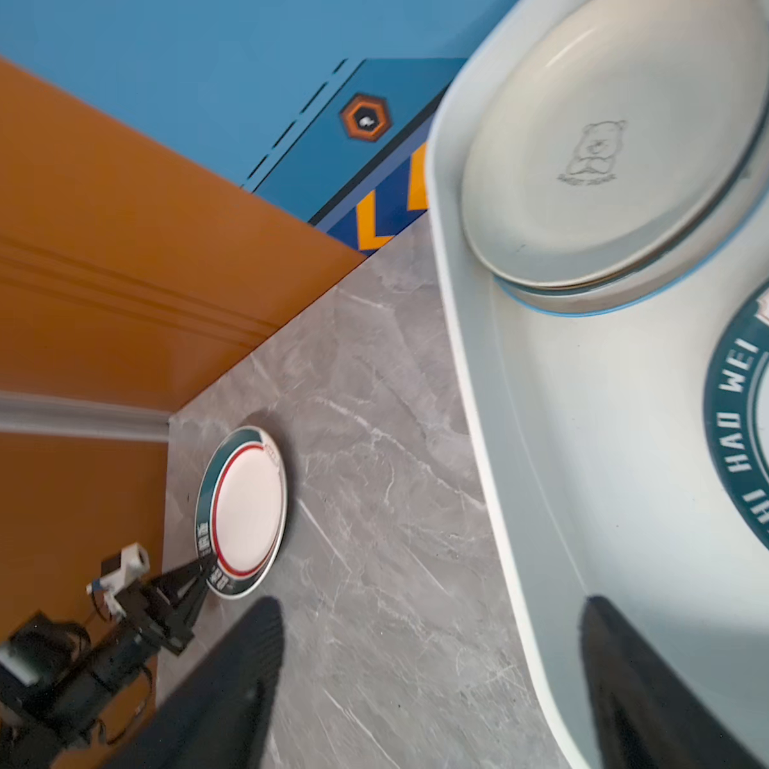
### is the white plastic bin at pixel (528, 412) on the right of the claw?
yes

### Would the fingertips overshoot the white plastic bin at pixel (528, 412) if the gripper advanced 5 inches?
no

